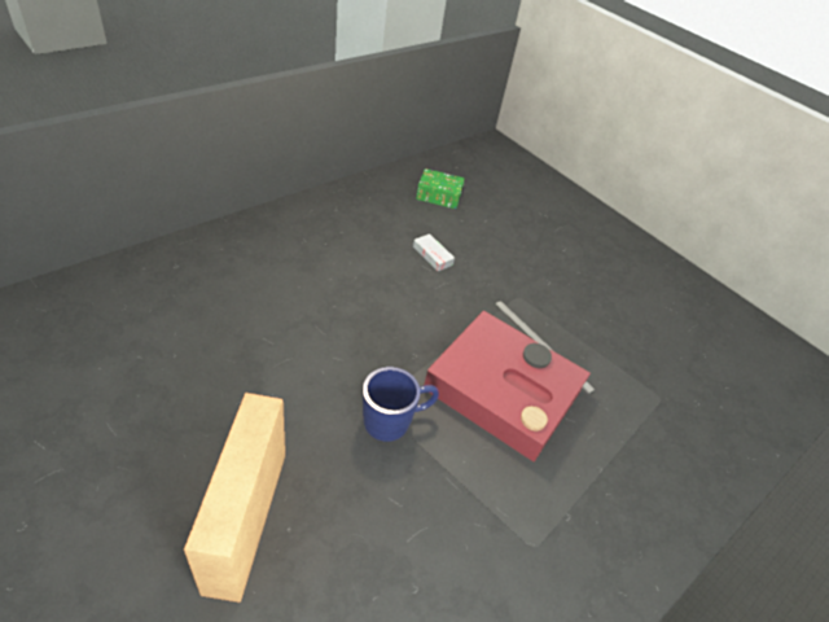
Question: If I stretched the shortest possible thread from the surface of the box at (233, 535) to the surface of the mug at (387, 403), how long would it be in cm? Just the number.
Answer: 12.3

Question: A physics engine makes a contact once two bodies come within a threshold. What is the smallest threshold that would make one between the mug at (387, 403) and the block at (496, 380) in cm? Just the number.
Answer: 2.6

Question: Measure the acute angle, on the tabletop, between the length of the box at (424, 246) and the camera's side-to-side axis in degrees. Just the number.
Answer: 54

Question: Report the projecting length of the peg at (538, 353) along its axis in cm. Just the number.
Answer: 0.9

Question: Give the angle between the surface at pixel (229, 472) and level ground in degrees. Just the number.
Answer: 0

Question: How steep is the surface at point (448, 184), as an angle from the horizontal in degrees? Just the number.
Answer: 1

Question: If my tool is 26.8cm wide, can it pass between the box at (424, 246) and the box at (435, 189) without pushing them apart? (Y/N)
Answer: N.

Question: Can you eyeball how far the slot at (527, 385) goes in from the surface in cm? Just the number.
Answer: 1.0

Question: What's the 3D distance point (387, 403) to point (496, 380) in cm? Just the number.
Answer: 18.2

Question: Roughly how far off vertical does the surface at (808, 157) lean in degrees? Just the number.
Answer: 0

